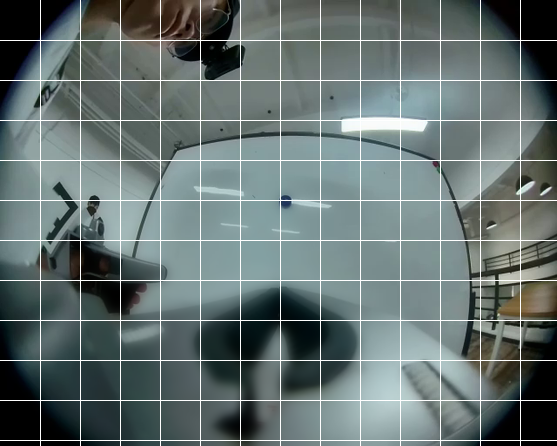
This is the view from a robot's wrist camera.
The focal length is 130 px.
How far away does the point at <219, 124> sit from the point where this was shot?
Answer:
211.1 cm.
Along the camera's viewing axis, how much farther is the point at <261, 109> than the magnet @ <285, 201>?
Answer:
154.1 cm.
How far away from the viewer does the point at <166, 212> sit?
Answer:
34.1 cm.
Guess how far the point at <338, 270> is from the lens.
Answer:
25.4 cm.
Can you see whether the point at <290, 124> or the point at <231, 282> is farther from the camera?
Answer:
The point at <290, 124>.
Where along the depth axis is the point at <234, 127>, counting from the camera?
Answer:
218.6 cm.
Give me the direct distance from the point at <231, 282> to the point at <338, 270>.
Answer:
23.0 cm.
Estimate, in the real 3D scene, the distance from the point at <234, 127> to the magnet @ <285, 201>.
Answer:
274.4 cm.
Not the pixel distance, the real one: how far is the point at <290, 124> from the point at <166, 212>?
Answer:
236.6 cm.
